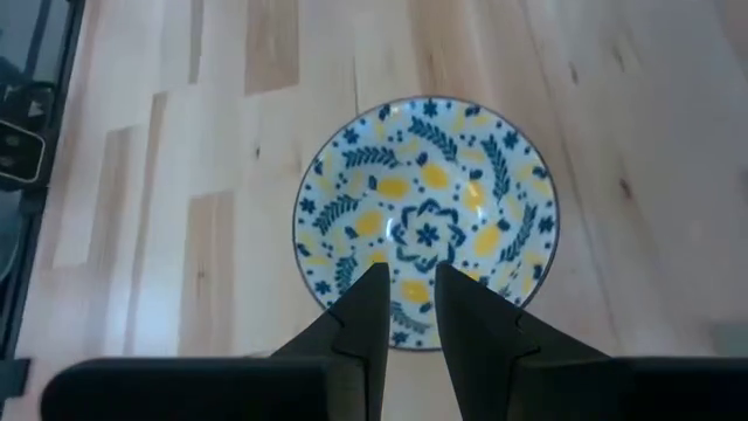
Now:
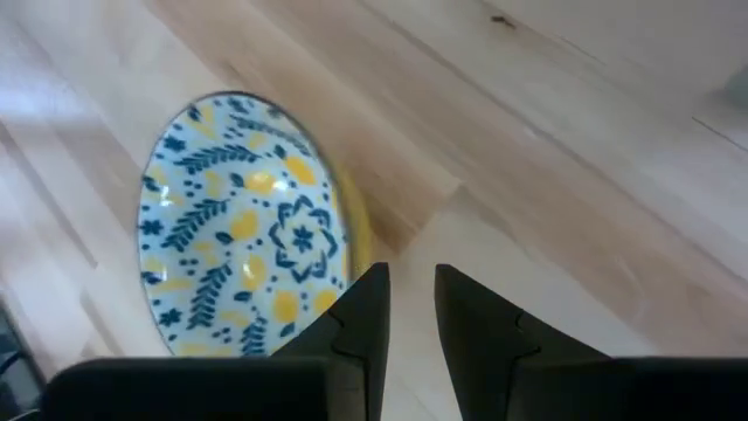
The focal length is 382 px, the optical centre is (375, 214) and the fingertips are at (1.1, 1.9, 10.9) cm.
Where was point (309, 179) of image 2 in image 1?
[441, 183]
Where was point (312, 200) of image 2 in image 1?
[440, 202]
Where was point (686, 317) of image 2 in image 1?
out of view
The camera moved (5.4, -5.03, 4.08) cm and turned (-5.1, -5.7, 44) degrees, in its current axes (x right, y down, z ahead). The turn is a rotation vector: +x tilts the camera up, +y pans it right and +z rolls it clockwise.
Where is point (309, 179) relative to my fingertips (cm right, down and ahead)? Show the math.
In image 1: (441, 183)
Lens distortion: small
Without the rotation = (441, 183) rotated by (5.1, 5.7, -44) degrees = (424, 98)
Parallax in x = 424 - 309 = 115 px
Pixels from centre = 424 - 375 = 49 px
Depth = (focal length · move right - pixels from centre · move ahead) / parallax = (382 · 5.4 - 49 · 4.08) / 115 = (2062.8 - 199.92) / 115 = 1862.88 / 115 = 16.2 cm
Right of the camera = (x - centre x) · depth / focal length = (309 - 375) · 16.2 / 382 = -2.8 cm
Down from the camera = (y - centre y) · depth / focal length = (179 - 214) · 16.2 / 382 = -1.5 cm
From the fingertips = (right, down, depth) - fingertips = (-2.8, -1.5, 16.2) - (1.1, 1.9, 10.9) = (-3.9, -3.4, 5.3) cm
Between the fingers? no
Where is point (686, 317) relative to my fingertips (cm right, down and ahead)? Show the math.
In image 1: out of view, so can't triangulate
Depth ≈ 12.2 cm
Right of the camera ≈ 10.1 cm
Down from the camera ≈ 3.3 cm
From the fingertips = (right, down, depth) - fingertips = (10.1, 3.3, 12.2) - (1.1, 1.9, 10.9) = (9.0, 1.4, 1.3) cm
Between the fingers? no
